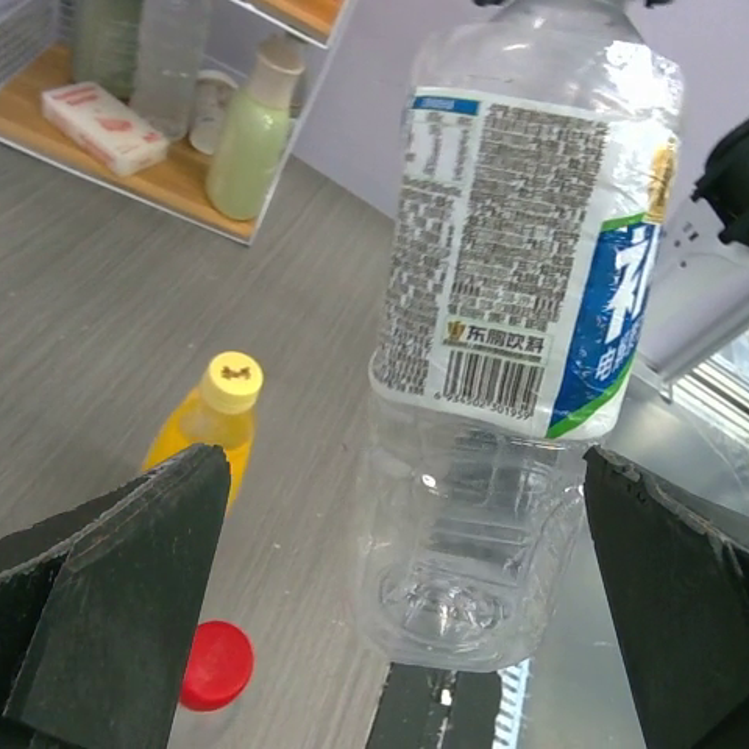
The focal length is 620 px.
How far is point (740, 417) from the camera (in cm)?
101.8
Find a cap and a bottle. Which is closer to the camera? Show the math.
Cap: at (220, 662), depth ≈ 23.7 cm
Bottle: at (543, 117), depth ≈ 12.1 cm
Comparison: 12.1 < 23.7
Closer: bottle
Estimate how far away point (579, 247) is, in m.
0.128
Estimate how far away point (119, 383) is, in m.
0.531
